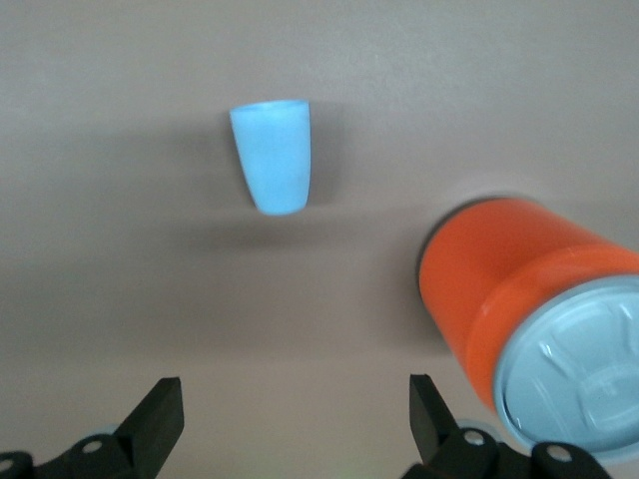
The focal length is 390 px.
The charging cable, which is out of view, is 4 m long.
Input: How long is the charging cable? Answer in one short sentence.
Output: The charging cable is 4 m long.
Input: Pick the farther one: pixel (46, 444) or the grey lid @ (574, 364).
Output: pixel (46, 444)
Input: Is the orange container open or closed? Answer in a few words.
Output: Closed, with its lid on.
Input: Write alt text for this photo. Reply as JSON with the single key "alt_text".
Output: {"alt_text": "A small light-blue cup and an orange container with a pale lid on a plain grey surface, with two black gripper fingers at the bottom edge."}
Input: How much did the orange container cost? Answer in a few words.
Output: Can't tell from the photo.
